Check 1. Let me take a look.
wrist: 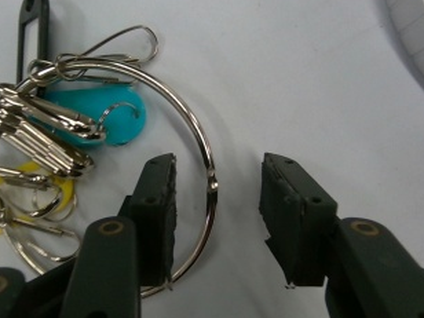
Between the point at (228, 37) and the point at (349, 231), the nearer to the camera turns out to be the point at (349, 231).
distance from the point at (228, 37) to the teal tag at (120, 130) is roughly 5cm
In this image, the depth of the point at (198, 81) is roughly 12cm.
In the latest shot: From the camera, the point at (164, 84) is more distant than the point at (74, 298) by 6cm.
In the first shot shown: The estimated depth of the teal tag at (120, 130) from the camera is 11cm.
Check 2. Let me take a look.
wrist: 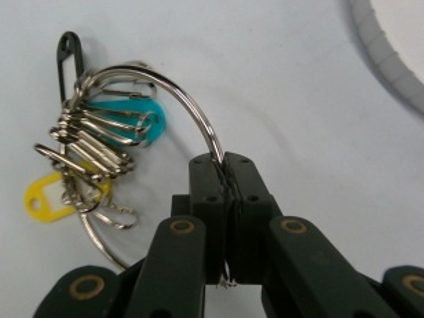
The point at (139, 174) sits 14cm from the camera.
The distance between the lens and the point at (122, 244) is 14cm.
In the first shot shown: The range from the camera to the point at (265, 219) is 9cm.
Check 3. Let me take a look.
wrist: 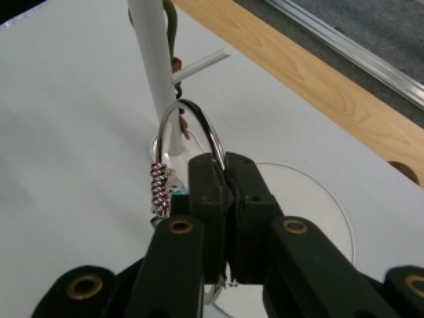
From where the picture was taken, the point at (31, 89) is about 40cm away.
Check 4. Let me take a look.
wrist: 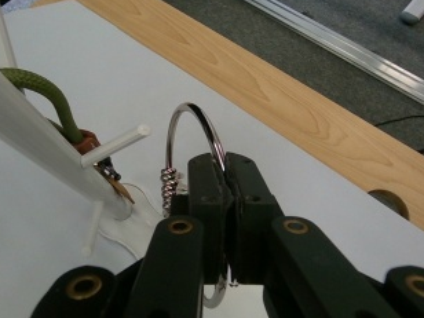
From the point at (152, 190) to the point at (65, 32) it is 25cm.
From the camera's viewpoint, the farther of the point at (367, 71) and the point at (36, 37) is the point at (367, 71).
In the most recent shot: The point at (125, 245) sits 27cm from the camera.
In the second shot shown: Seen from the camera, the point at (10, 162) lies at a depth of 15cm.
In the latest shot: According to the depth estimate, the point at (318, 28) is 121cm from the camera.
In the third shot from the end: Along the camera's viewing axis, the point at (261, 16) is 14cm out.
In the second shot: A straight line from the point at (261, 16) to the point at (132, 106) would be 7cm long.
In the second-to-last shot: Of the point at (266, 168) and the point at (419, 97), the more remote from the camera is the point at (419, 97).
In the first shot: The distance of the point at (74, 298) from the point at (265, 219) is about 6cm.
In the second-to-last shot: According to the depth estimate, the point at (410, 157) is 38cm from the camera.
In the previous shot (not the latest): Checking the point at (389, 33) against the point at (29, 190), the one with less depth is the point at (29, 190).
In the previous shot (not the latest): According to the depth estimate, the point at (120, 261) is 31cm from the camera.
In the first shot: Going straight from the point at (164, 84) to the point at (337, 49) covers 7cm.
